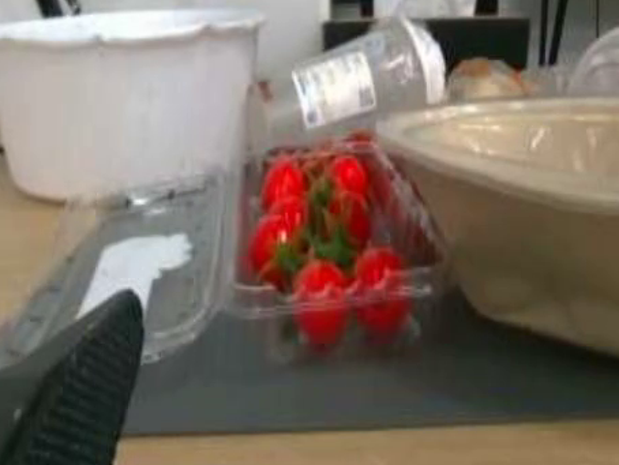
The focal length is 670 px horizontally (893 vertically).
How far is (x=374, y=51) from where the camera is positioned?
19.78 inches

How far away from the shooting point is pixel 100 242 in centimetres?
39.8

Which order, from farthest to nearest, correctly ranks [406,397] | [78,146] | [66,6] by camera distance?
[66,6], [78,146], [406,397]

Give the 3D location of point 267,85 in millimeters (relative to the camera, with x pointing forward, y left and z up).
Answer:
(488, 28, 80)

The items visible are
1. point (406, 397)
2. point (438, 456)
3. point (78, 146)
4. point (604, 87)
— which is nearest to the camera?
point (438, 456)

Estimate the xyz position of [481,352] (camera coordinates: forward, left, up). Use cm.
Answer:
(27.2, -7.3, -3.8)

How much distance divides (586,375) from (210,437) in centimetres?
14.5

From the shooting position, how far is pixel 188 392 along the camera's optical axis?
25.8cm

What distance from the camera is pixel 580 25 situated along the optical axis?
9.082 ft

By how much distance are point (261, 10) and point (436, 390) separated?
577 mm

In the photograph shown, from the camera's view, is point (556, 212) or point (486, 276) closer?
point (556, 212)

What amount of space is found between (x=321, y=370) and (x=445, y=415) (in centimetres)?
5.3

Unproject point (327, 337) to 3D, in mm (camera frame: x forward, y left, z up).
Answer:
(269, -9, -32)

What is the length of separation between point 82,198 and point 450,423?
0.321 metres

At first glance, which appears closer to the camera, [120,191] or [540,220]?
[540,220]

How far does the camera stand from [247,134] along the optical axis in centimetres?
51.8

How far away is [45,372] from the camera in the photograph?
9.0 cm

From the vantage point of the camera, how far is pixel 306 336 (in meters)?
0.269

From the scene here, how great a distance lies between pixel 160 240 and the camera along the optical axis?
0.382 m

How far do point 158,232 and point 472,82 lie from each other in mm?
251

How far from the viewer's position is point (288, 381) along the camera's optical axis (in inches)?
10.29

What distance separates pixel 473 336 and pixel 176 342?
0.408 feet

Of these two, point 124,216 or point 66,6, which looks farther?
point 66,6
